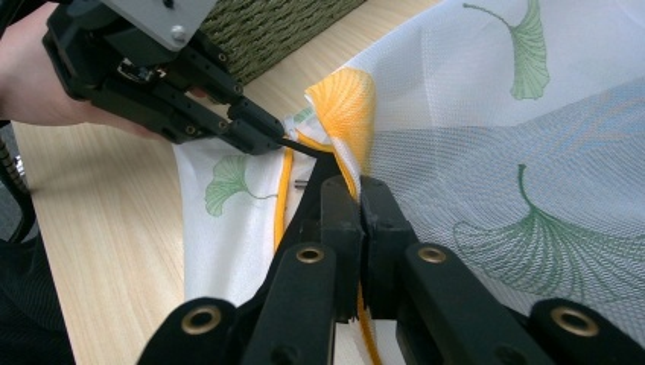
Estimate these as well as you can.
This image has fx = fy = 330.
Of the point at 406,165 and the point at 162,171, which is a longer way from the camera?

the point at 162,171

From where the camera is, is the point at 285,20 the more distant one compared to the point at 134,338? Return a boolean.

true

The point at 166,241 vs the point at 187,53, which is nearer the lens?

the point at 187,53

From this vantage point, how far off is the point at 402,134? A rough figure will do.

206 mm

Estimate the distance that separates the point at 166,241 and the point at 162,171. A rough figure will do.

65 mm

